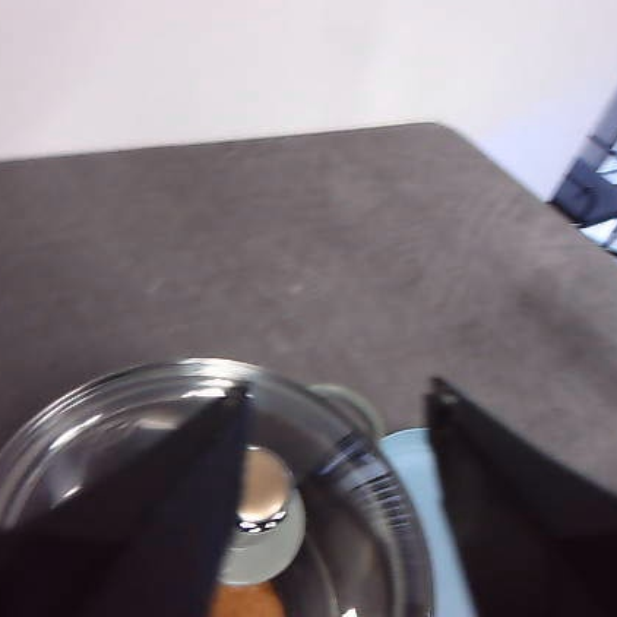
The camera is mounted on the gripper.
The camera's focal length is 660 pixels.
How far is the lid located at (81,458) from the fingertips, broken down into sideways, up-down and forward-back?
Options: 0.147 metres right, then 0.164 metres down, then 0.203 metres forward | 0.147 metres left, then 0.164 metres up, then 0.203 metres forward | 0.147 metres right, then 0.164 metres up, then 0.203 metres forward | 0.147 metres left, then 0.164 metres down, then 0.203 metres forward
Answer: 0.147 metres left, then 0.164 metres down, then 0.203 metres forward
